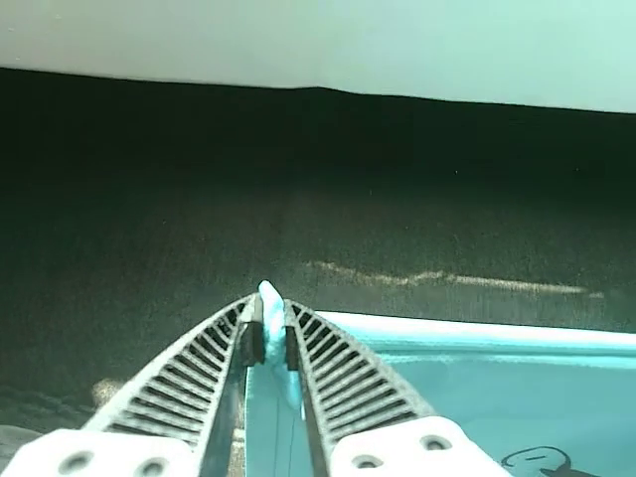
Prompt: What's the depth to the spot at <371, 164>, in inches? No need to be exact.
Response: About 14 inches.

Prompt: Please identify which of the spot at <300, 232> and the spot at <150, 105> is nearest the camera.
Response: It's the spot at <300, 232>.

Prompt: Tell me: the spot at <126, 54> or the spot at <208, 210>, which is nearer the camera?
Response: The spot at <208, 210> is nearer the lens.

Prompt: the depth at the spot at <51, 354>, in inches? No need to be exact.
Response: 13 inches or so.

